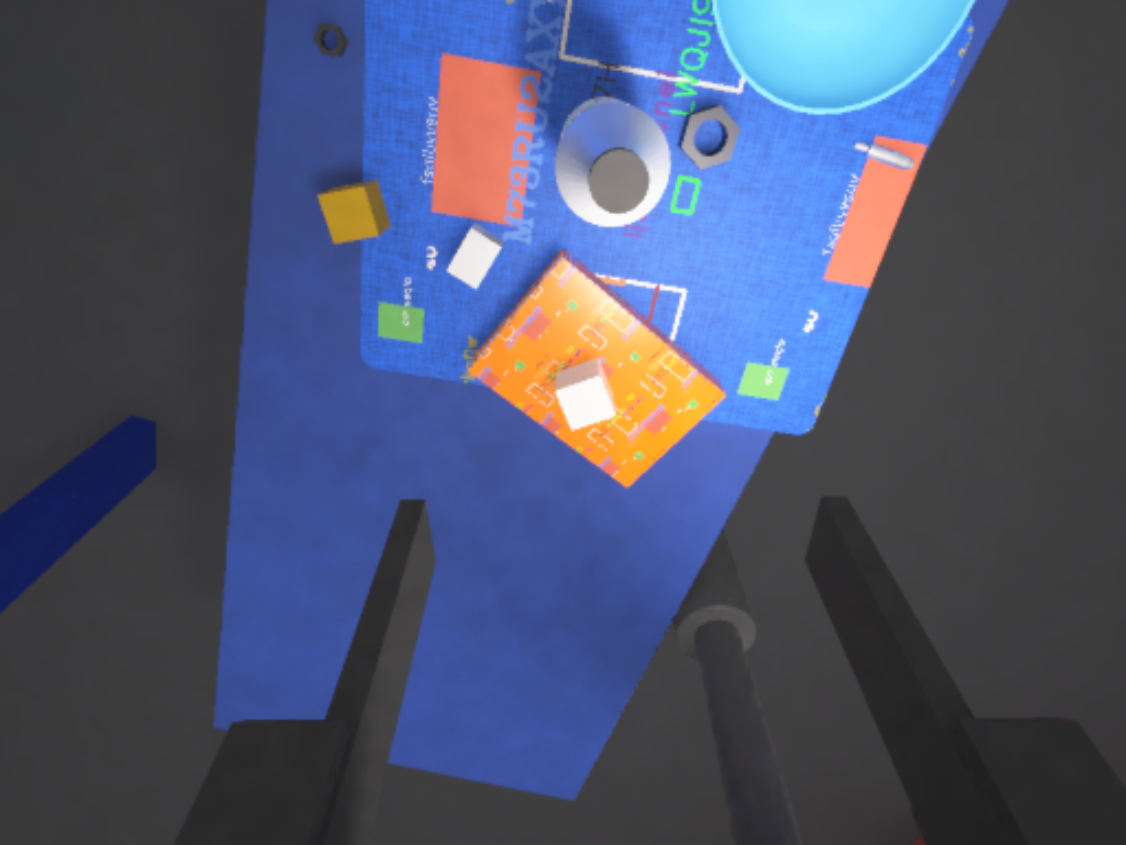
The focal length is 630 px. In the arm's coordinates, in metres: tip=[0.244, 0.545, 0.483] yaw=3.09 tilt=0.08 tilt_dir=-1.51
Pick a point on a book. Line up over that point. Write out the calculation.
Book: pixel (625, 355)
Going straight down, the gripper lands at: (586, 194)
Gap right in the image ≈ 0.034 m
Gap up in the image ≈ -0.126 m
Image right, in the arm's axes = (cos(yaw), sin(yaw)) = (cos(3.09), sin(3.09)) = (-0.999, 0.052)
Image up, in the arm's axes = (-sin(yaw), cos(yaw)) = (-0.052, -0.999)
Move = gap right × image right + gap up × image up = 0.034 × (-0.999, 0.052) + (-0.126) × (-0.052, -0.999) = (-0.027, 0.128) m
New position = tip + move = (0.244, 0.545) + (-0.027, 0.128) = (0.217, 0.673) m
Distance to move = √((-0.027)² + 0.128²) = 0.131 m
Lined up before moving (within 0.02 m)? 0.131 ≥ 0.02, so no
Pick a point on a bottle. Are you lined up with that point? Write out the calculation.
Bottle: pixel (616, 166)
Going straight down, the gripper lands at: (586, 194)
Gap right in the image ≈ 0.011 m
Gap up in the image ≈ 0.044 m
Image right, in the arm's axes = (cos(yaw), sin(yaw)) = (cos(3.09), sin(3.09)) = (-0.999, 0.052)
Image up, in the arm's axes = (-sin(yaw), cos(yaw)) = (-0.052, -0.999)
Move = gap right × image right + gap up × image up = 0.011 × (-0.999, 0.052) + 0.044 × (-0.052, -0.999) = (-0.013, -0.043) m
New position = tip + move = (0.244, 0.545) + (-0.013, -0.043) = (0.231, 0.502) m
Distance to move = √((-0.013)² + (-0.043)²) = 0.045 m
Lined up (within 0.02 m)? 0.045 ≥ 0.02, so no
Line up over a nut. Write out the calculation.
Nut: pixel (726, 137)
Going straight down, the gripper lands at: (586, 194)
Gap right in the image ≈ 0.104 m
Gap up in the image ≈ 0.042 m
Image right, in the arm's axes = (cos(yaw), sin(yaw)) = (cos(3.09), sin(3.09)) = (-0.999, 0.052)
Image up, in the arm's axes = (-sin(yaw), cos(yaw)) = (-0.052, -0.999)
Move = gap right × image right + gap up × image up = 0.104 × (-0.999, 0.052) + 0.042 × (-0.052, -0.999) = (-0.106, -0.037) m
New position = tip + move = (0.244, 0.545) + (-0.106, -0.037) = (0.138, 0.508) m
Distance to move = √((-0.106)² + (-0.037)²) = 0.112 m
Lined up before moving (within 0.02 m)? 0.112 ≥ 0.02, so no
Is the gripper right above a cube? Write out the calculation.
Cube: pixel (586, 394)
Going straight down, the gripper lands at: (586, 194)
Gap right in the image ≈ -0.002 m
Gap up in the image ≈ -0.144 m
Image right, in the arm's axes = (cos(yaw), sin(yaw)) = (cos(3.09), sin(3.09)) = (-0.999, 0.052)
Image up, in the arm's axes = (-sin(yaw), cos(yaw)) = (-0.052, -0.999)
Move = gap right × image right + gap up × image up = -0.002 × (-0.999, 0.052) + (-0.144) × (-0.052, -0.999) = (0.009, 0.144) m
New position = tip + move = (0.244, 0.545) + (0.009, 0.144) = (0.253, 0.689) m
Distance to move = √(0.009² + 0.144²) = 0.144 m
Lined up (within 0.02 m)? 0.144 ≥ 0.02, so no
